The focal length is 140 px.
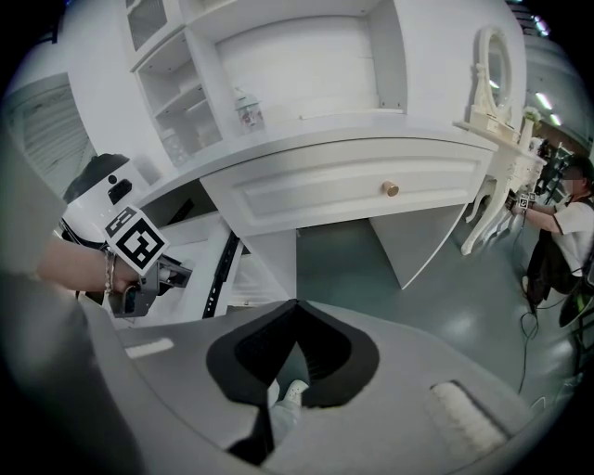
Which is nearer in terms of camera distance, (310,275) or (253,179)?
(253,179)

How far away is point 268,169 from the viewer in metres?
0.190

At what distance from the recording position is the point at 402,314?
0.602 metres

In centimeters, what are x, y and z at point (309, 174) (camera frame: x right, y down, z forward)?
(1.9, -8.7, 19.9)

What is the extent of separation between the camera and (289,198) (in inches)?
9.05

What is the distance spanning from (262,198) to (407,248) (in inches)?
28.53

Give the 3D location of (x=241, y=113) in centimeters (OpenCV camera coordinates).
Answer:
(-20.7, -44.9, 40.9)

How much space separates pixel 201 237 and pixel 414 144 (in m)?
0.524

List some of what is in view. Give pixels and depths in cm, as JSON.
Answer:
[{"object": "knob", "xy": [391, 188], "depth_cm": 18.7}]

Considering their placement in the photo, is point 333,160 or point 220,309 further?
point 220,309

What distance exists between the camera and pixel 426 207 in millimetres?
236

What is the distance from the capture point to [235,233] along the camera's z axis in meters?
0.285

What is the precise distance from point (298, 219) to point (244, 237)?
0.443 ft

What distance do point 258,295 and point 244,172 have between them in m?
0.547

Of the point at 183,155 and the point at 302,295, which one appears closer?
the point at 183,155

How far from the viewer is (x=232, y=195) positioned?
21.9 cm

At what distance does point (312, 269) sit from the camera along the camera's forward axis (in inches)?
34.61

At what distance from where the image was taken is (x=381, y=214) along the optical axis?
0.830 ft
